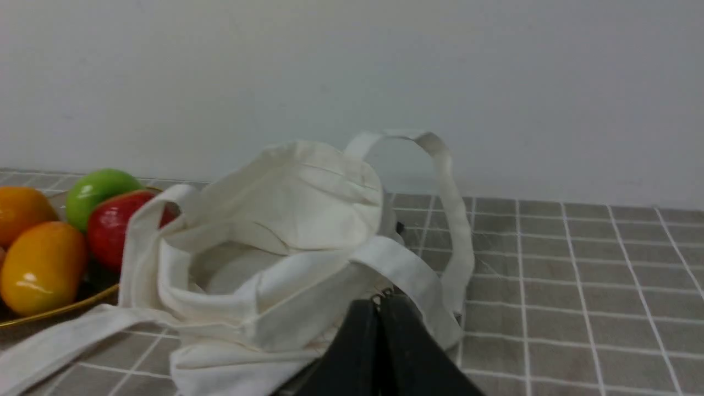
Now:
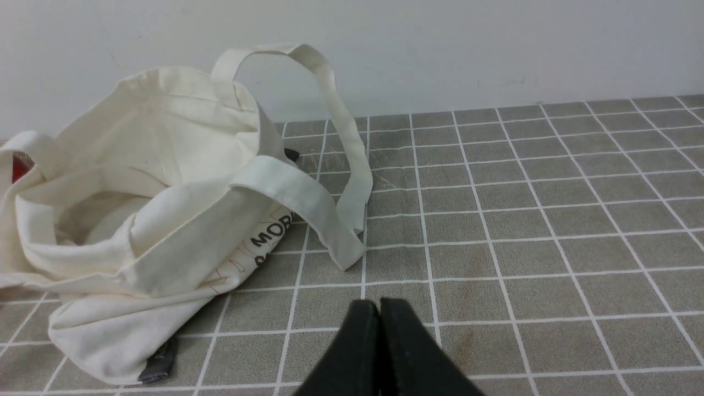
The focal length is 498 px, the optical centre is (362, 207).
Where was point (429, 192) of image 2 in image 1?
[531, 284]
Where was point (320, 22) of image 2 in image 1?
[439, 107]
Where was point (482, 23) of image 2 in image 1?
[601, 122]
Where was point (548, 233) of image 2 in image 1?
[656, 346]
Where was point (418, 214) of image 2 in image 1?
[519, 306]
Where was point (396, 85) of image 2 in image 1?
[505, 171]
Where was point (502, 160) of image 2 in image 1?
[612, 261]
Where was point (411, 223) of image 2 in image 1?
[511, 313]
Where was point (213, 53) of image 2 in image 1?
[337, 125]
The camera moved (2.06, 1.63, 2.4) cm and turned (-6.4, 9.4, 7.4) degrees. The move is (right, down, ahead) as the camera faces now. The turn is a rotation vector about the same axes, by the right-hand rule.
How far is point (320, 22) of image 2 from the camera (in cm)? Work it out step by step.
Match in image 1: (439, 107)
Lens distortion: small
Corrected for the turn = (439, 107) rotated by (6.4, -9.4, -7.4) degrees = (341, 45)
Shift in y = 45 - 22 = 23 px
Pixels from centre = 45 - 207 = -162 px
Depth = (focal length × move down - pixels from centre × move ahead) / shift = (498 × 1.63 - (-162) × 2.4) / 23 = (811.74 - (-388.8)) / 23 = 1200.54 / 23 = 52.2 cm
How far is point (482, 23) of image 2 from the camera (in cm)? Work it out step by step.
Match in image 1: (601, 122)
Lens distortion: small
Corrected for the turn = (601, 122) rotated by (6.4, -9.4, -7.4) degrees = (497, 46)
Shift in y = 46 - 23 = 23 px
Pixels from centre = 46 - 207 = -161 px
Depth = (focal length × move down - pixels from centre × move ahead) / shift = (498 × 1.63 - (-161) × 2.4) / 23 = (811.74 - (-386.4)) / 23 = 1198.14 / 23 = 52.1 cm
